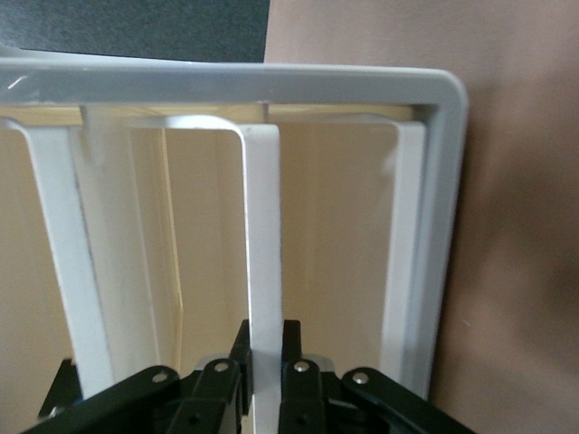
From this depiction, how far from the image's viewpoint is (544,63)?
118 millimetres

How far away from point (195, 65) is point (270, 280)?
7.6 cm

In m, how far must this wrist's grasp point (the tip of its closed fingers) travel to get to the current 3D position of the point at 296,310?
0.183

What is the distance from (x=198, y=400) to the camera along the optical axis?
95 mm

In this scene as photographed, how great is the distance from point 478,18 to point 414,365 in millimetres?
158

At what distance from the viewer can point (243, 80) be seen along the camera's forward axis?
113mm

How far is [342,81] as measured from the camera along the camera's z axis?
0.122 meters

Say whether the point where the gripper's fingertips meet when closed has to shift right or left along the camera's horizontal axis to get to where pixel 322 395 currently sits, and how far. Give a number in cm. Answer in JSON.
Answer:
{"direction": "right", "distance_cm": 1.9}

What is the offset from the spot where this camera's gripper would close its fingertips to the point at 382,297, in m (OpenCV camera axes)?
(0.056, -0.023, 0.015)

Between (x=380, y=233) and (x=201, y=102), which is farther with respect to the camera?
(x=380, y=233)

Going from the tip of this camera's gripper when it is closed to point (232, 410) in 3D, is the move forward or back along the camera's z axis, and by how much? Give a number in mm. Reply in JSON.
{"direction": "back", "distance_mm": 59}

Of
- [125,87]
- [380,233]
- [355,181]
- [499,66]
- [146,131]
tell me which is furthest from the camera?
[146,131]

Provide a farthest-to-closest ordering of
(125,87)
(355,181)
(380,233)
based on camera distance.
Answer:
(355,181) → (380,233) → (125,87)

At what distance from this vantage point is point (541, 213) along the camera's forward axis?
121 mm

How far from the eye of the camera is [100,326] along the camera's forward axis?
13.2cm

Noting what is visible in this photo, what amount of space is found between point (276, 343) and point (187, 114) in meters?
0.090

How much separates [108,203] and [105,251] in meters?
0.021

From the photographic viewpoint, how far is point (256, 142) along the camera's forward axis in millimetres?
117

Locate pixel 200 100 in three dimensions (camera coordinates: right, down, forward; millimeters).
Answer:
(-29, -38, 112)

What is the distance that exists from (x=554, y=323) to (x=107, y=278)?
0.164 m

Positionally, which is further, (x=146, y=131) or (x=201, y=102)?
(x=146, y=131)

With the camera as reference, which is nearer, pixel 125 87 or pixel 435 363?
pixel 125 87

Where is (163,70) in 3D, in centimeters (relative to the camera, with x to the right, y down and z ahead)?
(-3.9, -4.6, 10.6)

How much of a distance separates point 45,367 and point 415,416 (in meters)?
0.237

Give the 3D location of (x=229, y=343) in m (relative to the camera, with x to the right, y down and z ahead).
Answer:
(-0.062, 0.121, 0.346)

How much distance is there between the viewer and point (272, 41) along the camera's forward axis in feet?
1.604

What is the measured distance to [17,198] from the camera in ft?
0.680
